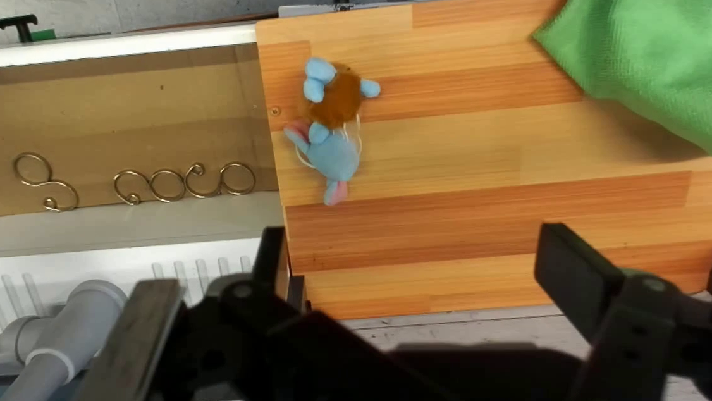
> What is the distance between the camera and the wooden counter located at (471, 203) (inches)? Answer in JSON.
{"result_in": 14.0}
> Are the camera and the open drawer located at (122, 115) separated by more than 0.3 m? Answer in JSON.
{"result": true}
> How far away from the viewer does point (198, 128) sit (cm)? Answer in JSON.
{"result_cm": 44.2}
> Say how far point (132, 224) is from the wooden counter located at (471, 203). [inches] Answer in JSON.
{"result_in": 11.9}
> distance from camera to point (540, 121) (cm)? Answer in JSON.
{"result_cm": 33.1}
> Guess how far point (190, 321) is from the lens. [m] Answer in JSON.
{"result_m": 0.108}
